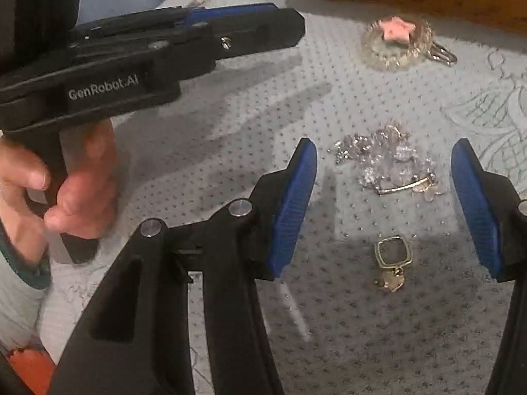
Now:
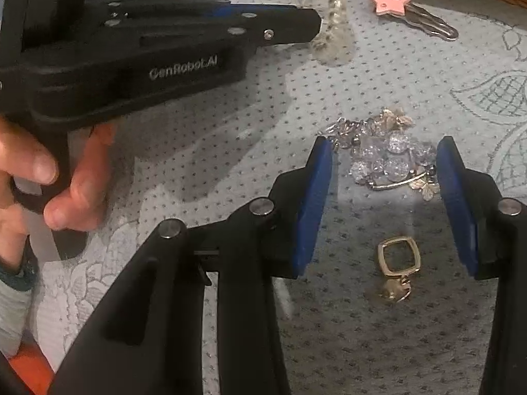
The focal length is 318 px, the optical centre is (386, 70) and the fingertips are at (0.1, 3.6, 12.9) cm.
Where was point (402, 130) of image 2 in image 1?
[405, 141]
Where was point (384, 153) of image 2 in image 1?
[390, 161]
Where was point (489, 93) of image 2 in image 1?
[475, 109]
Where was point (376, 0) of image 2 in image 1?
[383, 27]
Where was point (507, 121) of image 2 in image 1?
[491, 132]
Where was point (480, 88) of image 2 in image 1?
[466, 104]
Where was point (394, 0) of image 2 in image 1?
[398, 27]
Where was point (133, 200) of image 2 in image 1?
[153, 210]
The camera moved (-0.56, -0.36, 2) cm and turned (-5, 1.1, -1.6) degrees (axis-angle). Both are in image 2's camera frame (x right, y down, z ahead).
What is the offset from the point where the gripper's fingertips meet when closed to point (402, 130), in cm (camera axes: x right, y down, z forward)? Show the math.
Same point in image 1: (405, 141)
Lens distortion: too large to triangulate
Estimated depth: about 13.4 cm
Right of the camera = (x - centre x) * depth / focal length = (402 - 386) * 13.4 / 318 = 0.7 cm
Down from the camera = (y - centre y) * depth / focal length = (130 - 70) * 13.4 / 318 = 2.5 cm
Offset = (right, down, depth) - fingertips = (0.7, 2.5, 13.4) - (0.1, 3.6, 12.9) = (0.6, -1.1, 0.5) cm
Between the fingers? maybe
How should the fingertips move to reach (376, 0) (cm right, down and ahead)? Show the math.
Same point in image 1: (383, 27)
Lens distortion: small
Without the rotation = (383, 27) rotated by (5, -1.1, 1.6) degrees = (378, -2)
Disparity in x = 378 - 376 = 2 px, too small to triangulate
Estimated depth: about 18.2 cm
Right of the camera = (x - centre x) * depth / focal length = (376 - 386) * 18.2 / 318 = -0.6 cm
Down from the camera = (y - centre y) * depth / focal length = (0 - 70) * 18.2 / 318 = -4.0 cm
Offset = (right, down, depth) - fingertips = (-0.6, -4.0, 18.2) - (0.1, 3.6, 12.9) = (-0.7, -7.6, 5.3) cm
Between the fingers? no
